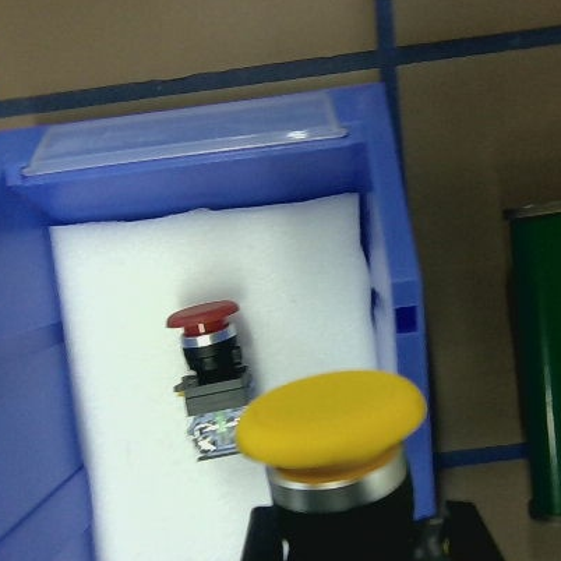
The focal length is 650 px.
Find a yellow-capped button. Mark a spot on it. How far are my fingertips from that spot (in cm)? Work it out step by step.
Where the fingertips would meet: at (372, 541), depth ≈ 16.0 cm
Yellow-capped button: at (328, 426), depth ≈ 13.7 cm
Forward = object depth − fingertip depth = 13.7 − 16.0 = -2.3 cm
Right of the fingertips ≈ -1.1 cm
Down from the fingertips ≈ -3.3 cm
Total distance = √(forward² + right² + down²) = √((-2.3)² + (-1.1)² + (-3.3)²) = 4.2 cm
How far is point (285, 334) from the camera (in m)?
0.359
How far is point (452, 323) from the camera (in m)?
0.386
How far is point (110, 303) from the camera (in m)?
0.359
